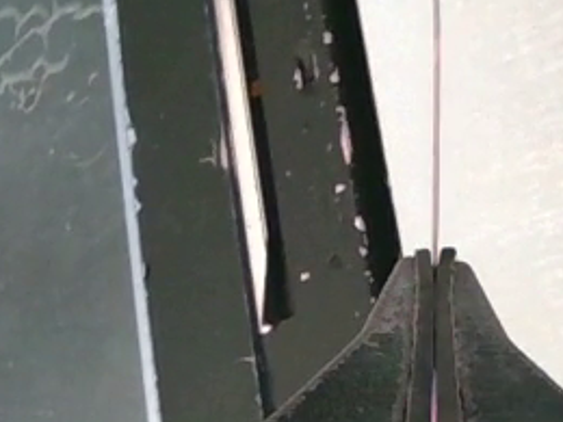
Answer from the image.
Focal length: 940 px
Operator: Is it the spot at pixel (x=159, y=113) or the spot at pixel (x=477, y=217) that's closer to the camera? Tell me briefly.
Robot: the spot at pixel (x=477, y=217)
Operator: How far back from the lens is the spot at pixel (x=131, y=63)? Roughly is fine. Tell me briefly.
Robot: 18 in from the camera.
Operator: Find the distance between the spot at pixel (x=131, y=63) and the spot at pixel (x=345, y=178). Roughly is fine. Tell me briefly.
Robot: Roughly 6 in.
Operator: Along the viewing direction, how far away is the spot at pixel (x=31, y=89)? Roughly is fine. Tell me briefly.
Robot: Close to 20 in.
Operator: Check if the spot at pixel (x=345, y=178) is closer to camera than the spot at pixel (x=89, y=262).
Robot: Yes
